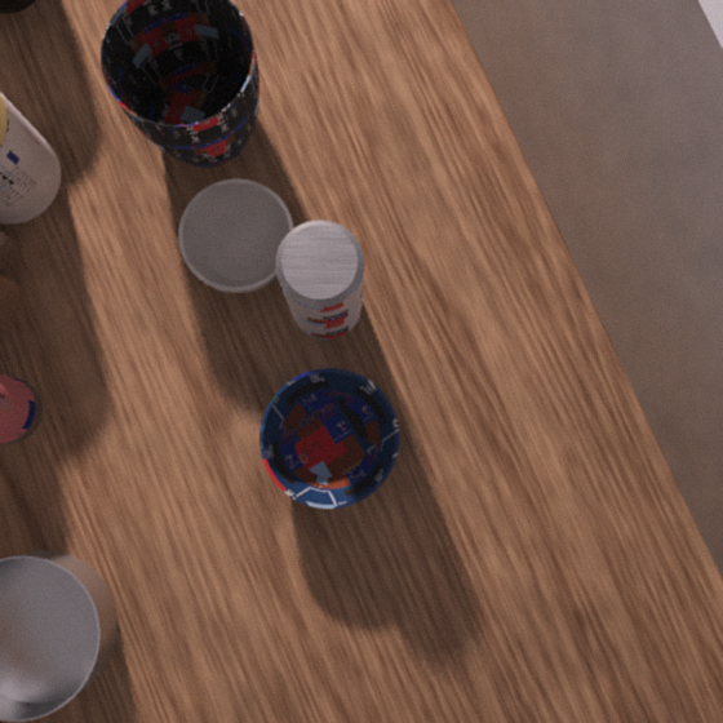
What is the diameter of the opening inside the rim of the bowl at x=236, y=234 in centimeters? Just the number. 7.6
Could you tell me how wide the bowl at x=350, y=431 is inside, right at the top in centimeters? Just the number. 9.0
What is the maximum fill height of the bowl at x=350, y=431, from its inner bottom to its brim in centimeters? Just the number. 4.5
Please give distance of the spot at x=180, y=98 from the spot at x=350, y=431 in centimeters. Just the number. 28.4
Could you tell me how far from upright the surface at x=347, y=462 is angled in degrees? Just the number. 89
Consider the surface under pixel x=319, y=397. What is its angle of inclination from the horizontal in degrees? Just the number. 53
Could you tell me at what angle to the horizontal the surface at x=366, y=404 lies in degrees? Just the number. 59
